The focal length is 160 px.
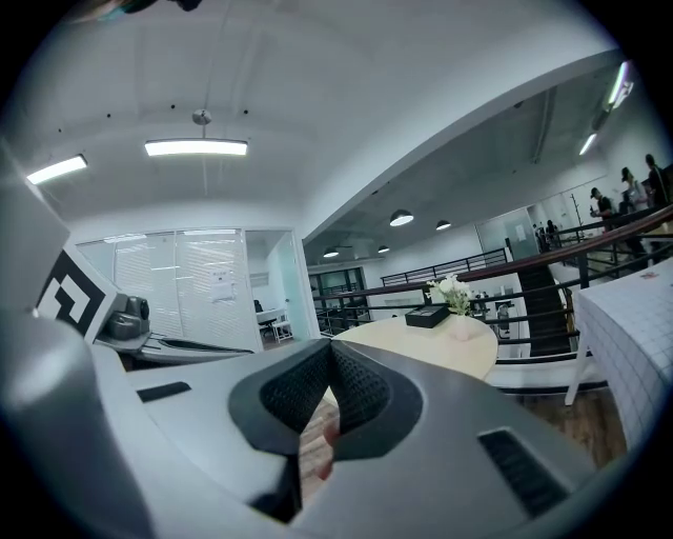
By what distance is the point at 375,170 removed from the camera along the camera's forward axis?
4.960 ft

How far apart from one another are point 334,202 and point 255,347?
8.142 ft

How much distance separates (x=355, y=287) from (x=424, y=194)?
4589mm

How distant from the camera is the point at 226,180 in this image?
2391 mm

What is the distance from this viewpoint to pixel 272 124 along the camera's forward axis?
1799 mm

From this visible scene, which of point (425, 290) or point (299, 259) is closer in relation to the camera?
point (425, 290)

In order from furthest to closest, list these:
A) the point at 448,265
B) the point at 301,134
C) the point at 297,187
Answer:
the point at 448,265 → the point at 297,187 → the point at 301,134

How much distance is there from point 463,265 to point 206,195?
7798 millimetres

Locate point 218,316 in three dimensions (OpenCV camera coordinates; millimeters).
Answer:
(-1691, 765, 1991)

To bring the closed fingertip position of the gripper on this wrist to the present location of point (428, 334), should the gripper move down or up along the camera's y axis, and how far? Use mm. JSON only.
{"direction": "down", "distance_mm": 336}

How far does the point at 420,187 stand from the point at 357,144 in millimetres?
3309

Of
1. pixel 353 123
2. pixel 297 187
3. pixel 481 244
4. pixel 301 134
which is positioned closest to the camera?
pixel 353 123

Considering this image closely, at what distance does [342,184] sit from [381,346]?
1906 millimetres

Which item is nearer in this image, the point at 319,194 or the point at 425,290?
the point at 425,290

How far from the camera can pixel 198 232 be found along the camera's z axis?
6.673 feet

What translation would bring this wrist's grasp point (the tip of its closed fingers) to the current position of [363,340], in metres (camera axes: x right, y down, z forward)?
(0.195, 0.426, 0.831)

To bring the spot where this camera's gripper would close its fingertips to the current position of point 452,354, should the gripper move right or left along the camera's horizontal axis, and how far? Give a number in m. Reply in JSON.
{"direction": "right", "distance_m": 0.497}

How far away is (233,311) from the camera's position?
6.996 ft

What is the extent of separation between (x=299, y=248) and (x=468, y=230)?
5930 mm

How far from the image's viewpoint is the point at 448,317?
0.886 meters

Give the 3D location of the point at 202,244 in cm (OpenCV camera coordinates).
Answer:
(-200.9, -30.0, 204.2)

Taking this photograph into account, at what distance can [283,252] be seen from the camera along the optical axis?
3.305 m

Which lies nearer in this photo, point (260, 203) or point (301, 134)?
point (301, 134)

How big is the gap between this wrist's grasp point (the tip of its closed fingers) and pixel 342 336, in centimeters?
110.6

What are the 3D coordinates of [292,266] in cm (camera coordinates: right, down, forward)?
(-76.6, 4.8, 297.0)

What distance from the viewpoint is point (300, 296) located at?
2.849 meters

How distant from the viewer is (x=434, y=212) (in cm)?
537.2
